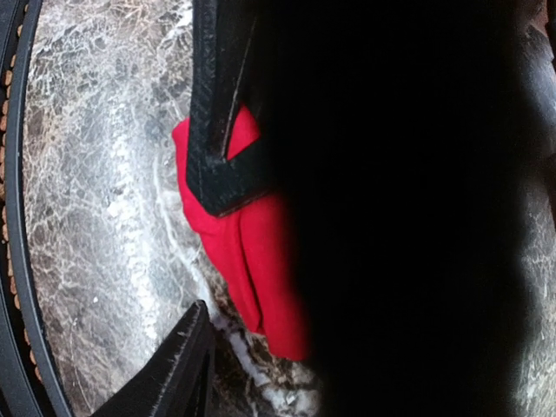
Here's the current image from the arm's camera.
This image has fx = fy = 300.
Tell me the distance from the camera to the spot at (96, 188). 9.8 cm
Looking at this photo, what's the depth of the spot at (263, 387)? 9.8 cm
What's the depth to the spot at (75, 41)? 10.1 cm
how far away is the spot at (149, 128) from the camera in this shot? 10.3 cm
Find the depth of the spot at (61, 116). 9.8 cm
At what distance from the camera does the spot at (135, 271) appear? 9.7 cm
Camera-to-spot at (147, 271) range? 9.7 cm
